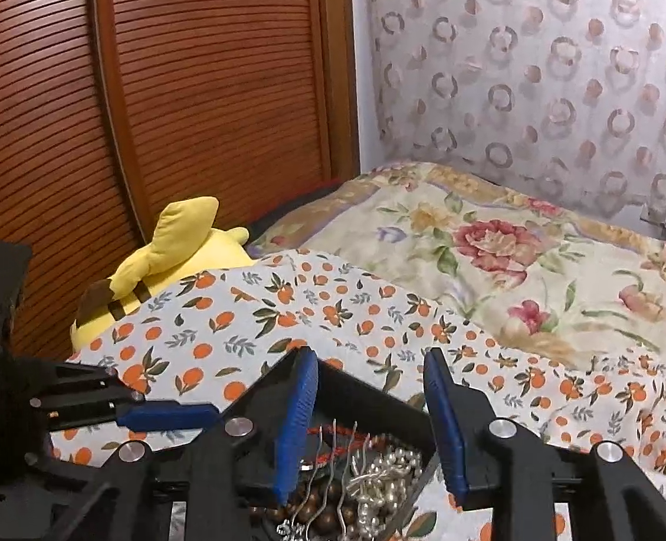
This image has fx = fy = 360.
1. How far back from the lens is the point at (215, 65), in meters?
Around 0.813 meters.
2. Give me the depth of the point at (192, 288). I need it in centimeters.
Around 43.8 centimeters.
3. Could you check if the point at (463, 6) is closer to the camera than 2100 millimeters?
Yes.
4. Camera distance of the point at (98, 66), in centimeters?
Around 59.5 centimeters.
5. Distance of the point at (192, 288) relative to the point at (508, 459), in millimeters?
Around 431 millimeters.
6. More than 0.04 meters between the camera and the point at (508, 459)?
Yes.
